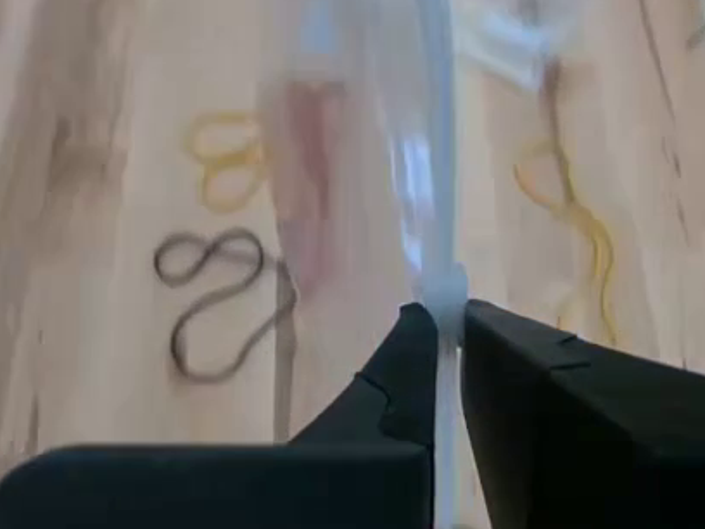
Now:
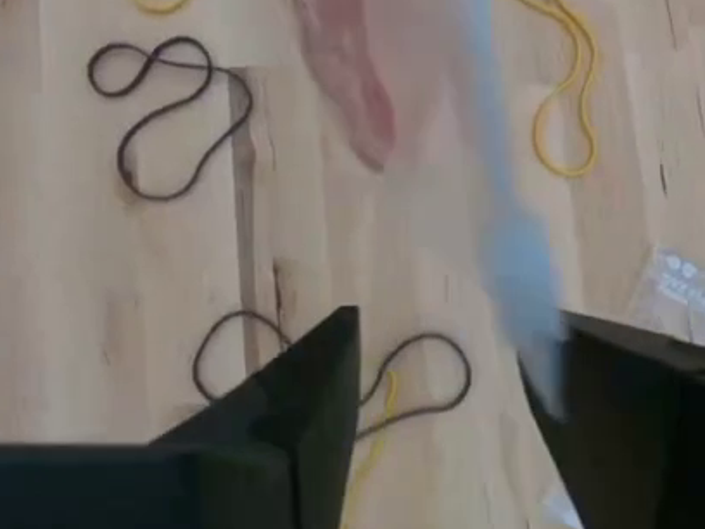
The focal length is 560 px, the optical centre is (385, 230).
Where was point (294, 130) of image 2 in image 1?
[334, 319]
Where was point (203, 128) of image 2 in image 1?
[250, 316]
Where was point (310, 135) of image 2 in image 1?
[348, 324]
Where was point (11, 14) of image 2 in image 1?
[96, 208]
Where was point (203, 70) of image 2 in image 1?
[255, 260]
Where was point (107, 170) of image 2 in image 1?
[161, 353]
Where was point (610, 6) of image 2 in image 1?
[626, 209]
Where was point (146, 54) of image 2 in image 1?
[206, 245]
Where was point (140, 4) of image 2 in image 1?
[207, 202]
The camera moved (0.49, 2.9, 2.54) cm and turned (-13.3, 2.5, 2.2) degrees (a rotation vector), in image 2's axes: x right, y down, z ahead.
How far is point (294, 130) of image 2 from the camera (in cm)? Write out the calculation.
Match in image 1: (334, 319)
Lens distortion: small
Without the rotation = (334, 319) rotated by (13.3, -2.5, -2.2) degrees = (311, 191)
Shift in y = 191 − 130 = 61 px
Pixels from centre = 191 − 230 = -39 px
Depth = (focal length × move down − pixels from centre × move ahead) / shift = (560 × 2.9 − (-39) × 2.54) / 61 = (1624 − (-99.06)) / 61 = 1723.06 / 61 = 28.2 cm
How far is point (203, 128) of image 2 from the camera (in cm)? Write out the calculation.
Match in image 1: (250, 316)
Lens distortion: small
Without the rotation = (250, 316) rotated by (13.3, -2.5, -2.2) degrees = (226, 191)
Shift in y = 191 − 128 = 63 px
Pixels from centre = 191 − 230 = -39 px
Depth = (focal length × move down − pixels from centre × move ahead) / shift = (560 × 2.9 − (-39) × 2.54) / 63 = (1624 − (-99.06)) / 63 = 1723.06 / 63 = 27.4 cm
